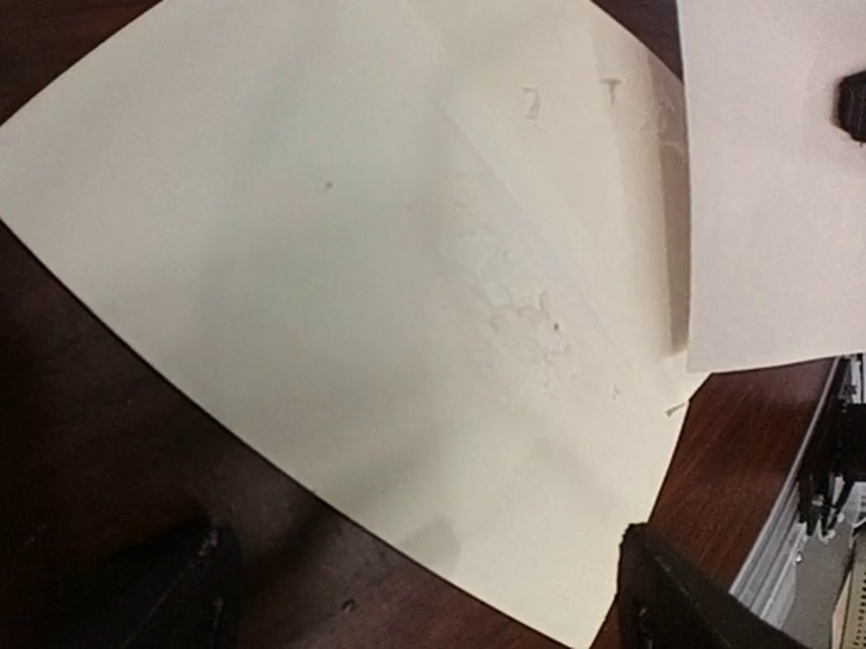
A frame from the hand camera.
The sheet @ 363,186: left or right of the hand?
left
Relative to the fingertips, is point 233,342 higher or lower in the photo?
higher
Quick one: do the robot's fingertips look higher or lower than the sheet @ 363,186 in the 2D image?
lower
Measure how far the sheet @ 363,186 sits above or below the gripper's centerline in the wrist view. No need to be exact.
up 2 inches
